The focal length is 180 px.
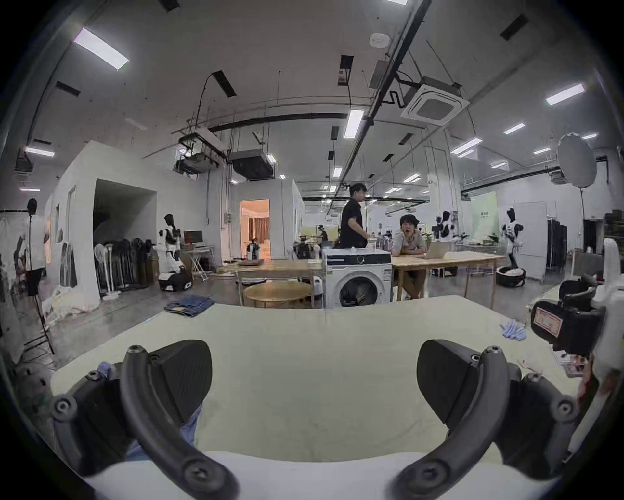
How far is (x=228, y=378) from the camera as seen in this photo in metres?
0.445

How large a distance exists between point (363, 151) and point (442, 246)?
320.27 inches

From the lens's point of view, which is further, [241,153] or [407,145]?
[407,145]

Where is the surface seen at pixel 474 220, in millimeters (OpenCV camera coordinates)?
(4581, -855, 3884)

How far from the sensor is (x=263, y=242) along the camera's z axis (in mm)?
6874

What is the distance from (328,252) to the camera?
1.663m

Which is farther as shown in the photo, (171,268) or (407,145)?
(407,145)

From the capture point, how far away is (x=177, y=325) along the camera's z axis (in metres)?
0.719

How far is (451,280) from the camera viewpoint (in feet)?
10.918

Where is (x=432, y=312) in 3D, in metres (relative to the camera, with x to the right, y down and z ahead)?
(0.668, 0.348, 0.855)

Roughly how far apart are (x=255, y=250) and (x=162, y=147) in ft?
17.303

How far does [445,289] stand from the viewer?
2794 mm

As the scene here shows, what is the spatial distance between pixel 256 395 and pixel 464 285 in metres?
3.982

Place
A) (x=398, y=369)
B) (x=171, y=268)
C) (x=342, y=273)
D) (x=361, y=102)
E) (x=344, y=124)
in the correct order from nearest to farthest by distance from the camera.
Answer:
1. (x=398, y=369)
2. (x=342, y=273)
3. (x=171, y=268)
4. (x=361, y=102)
5. (x=344, y=124)

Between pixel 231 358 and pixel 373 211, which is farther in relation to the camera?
pixel 373 211

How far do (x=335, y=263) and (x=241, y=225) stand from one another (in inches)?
221.39

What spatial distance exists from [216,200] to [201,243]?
1.543 m

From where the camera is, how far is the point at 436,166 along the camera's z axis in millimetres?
5339

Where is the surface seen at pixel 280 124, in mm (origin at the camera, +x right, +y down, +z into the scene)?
(-1158, -4657, 5789)

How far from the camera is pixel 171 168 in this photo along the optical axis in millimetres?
4486

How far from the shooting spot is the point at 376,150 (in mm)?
7828

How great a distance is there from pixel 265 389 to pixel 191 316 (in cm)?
67.8

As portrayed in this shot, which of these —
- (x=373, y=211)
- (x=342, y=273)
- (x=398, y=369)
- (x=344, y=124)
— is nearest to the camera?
(x=398, y=369)
